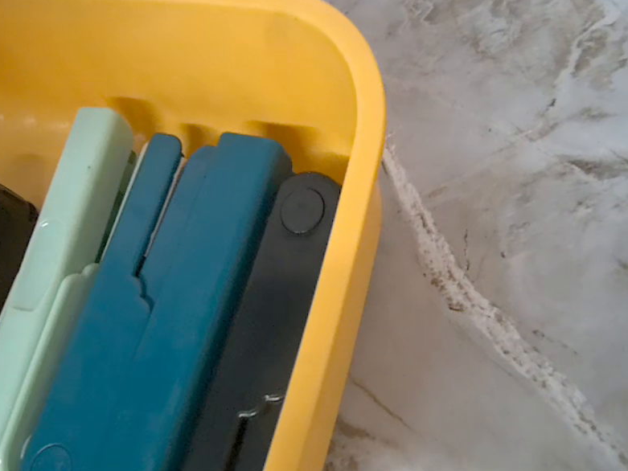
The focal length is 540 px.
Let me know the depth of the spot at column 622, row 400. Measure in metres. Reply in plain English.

The distance between the lens and the spot at column 622, row 400 is 0.165m.

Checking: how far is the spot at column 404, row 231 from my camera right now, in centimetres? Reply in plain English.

The spot at column 404, row 231 lies at roughly 21.4cm from the camera.

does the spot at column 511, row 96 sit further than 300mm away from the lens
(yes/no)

No.

